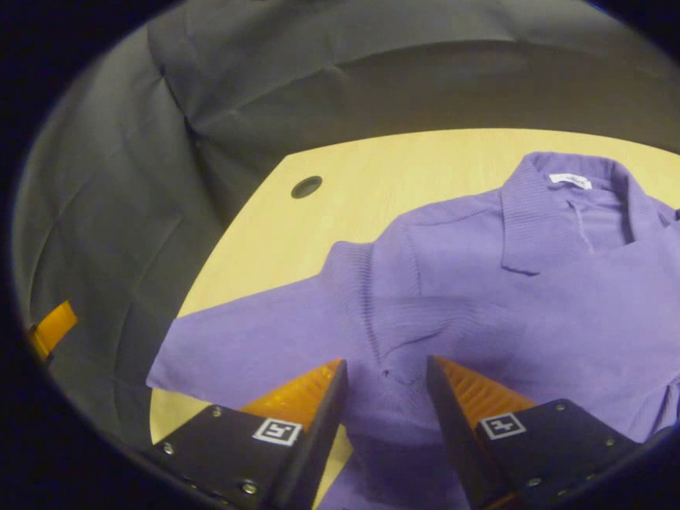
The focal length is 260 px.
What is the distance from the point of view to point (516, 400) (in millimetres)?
66

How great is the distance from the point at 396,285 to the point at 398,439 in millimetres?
125

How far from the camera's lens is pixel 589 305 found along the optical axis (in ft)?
0.322

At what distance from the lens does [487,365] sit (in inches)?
4.62

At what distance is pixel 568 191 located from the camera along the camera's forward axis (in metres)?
0.159

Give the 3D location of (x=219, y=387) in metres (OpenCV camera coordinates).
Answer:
(-0.125, 0.142, 0.191)

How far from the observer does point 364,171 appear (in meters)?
0.325

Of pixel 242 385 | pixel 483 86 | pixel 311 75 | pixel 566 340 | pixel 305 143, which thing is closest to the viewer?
pixel 566 340

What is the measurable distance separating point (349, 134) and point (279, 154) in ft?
0.610

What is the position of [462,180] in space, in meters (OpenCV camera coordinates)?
(0.133, -0.096, 0.242)

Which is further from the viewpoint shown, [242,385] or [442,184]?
[442,184]

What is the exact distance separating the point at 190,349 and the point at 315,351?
0.171 meters

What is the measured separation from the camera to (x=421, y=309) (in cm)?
15.5

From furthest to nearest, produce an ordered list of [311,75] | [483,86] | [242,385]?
[311,75] → [483,86] → [242,385]

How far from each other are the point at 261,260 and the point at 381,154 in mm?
239

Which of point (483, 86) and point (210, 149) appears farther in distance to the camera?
point (210, 149)

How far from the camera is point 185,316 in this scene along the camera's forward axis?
0.276 meters

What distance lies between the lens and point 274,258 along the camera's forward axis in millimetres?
280

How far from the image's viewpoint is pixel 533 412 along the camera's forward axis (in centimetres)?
4.9

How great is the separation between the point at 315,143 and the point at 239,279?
1.114ft

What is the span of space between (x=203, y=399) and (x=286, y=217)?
0.270m

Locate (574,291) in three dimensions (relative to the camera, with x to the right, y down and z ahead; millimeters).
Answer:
(154, 29, 110)

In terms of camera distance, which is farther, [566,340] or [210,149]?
[210,149]
